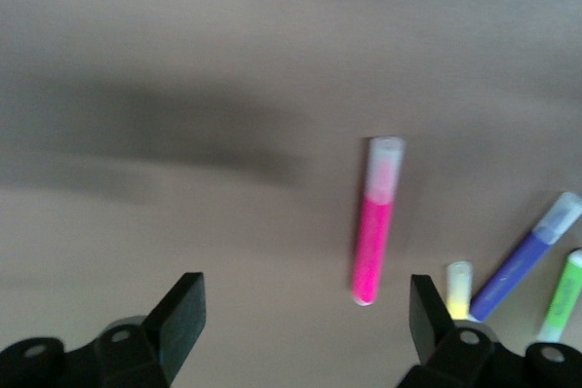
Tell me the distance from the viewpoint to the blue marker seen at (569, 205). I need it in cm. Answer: 25cm
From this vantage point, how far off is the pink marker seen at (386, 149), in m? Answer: 0.20m
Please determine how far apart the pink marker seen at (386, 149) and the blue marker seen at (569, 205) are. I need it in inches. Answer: 5in
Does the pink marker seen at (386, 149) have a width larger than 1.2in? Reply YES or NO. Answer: NO
